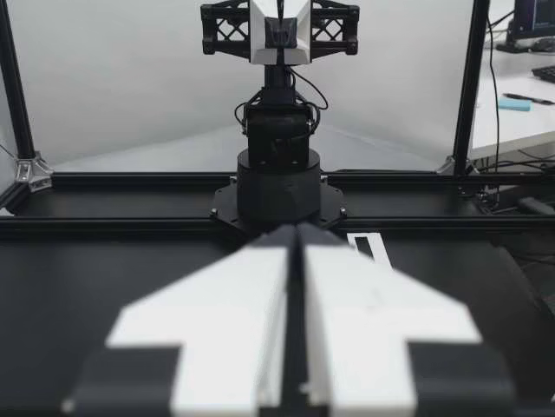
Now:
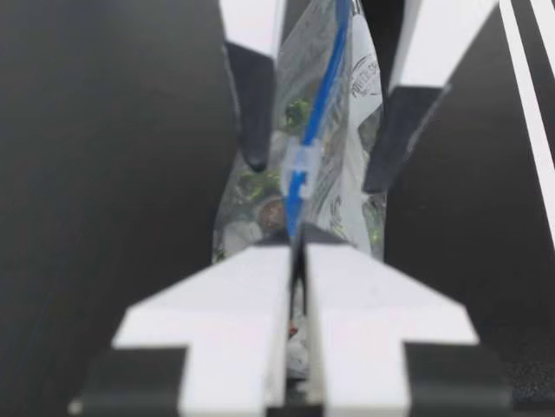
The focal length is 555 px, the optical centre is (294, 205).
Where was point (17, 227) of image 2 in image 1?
out of view
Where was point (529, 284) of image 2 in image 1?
out of view
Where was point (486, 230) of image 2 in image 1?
out of view
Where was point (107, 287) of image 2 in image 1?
out of view
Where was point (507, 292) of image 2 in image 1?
out of view
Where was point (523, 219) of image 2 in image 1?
out of view
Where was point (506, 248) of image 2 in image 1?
out of view
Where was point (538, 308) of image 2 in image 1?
out of view
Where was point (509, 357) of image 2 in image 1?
out of view
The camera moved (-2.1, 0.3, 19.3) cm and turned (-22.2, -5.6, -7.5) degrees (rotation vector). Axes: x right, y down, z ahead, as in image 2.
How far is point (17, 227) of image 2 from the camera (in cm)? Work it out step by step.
Match in image 1: out of view, so can't triangulate
Depth ≈ 28.0 cm
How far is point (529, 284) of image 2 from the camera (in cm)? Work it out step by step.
Match in image 1: out of view, so can't triangulate
Depth ≈ 28.8 cm
